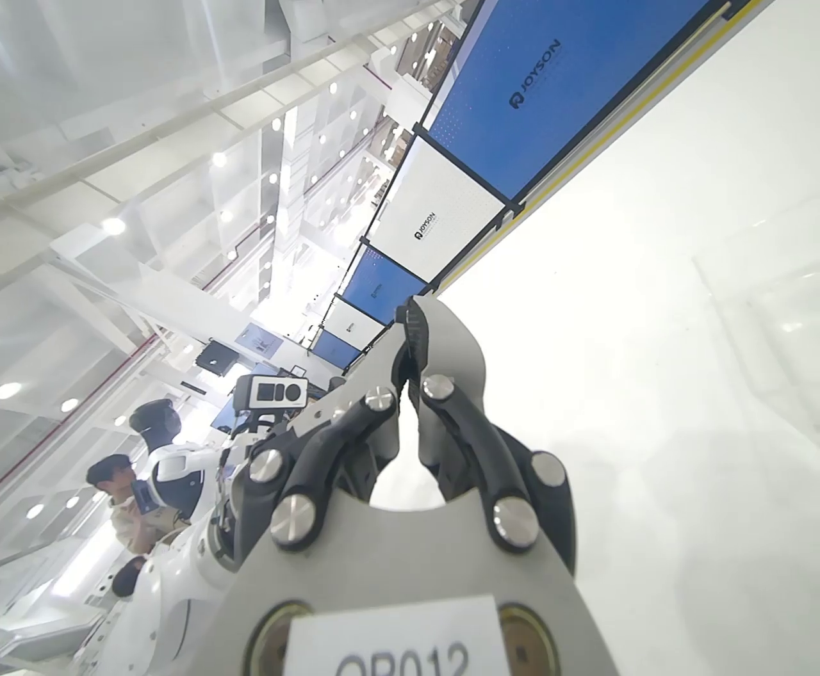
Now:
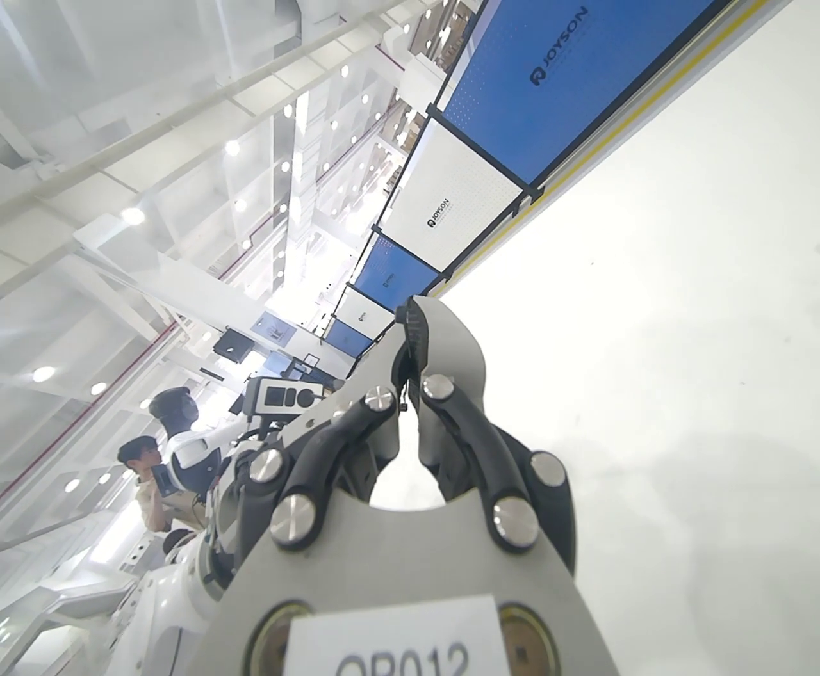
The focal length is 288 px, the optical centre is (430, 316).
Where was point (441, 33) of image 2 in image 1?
[426, 55]
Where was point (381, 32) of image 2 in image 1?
[369, 53]
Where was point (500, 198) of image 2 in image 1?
[484, 212]
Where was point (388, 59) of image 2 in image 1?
[376, 78]
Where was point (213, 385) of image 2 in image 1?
[194, 399]
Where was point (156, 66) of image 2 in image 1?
[143, 78]
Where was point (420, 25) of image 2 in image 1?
[406, 48]
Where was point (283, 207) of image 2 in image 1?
[270, 218]
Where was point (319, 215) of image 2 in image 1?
[307, 226]
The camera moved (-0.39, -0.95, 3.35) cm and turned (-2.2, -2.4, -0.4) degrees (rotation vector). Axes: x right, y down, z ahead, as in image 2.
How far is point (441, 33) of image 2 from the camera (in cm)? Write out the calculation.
Match in image 1: (426, 55)
Lens distortion: small
With the camera's turn undone = (426, 55) rotated by (2.2, 2.4, 0.4) degrees = (440, 34)
Disparity in x = 440 - 441 = -1 px, too small to triangulate
Depth by eye ≈ 485.6 cm
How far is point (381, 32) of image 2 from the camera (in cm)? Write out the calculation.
Match in image 1: (369, 53)
Lens distortion: small
With the camera's turn undone = (369, 53) rotated by (2.2, 2.4, 0.4) degrees = (381, 34)
Disparity in y = 34 - 32 = 2 px, too small to triangulate
Depth by eye ≈ 437.5 cm
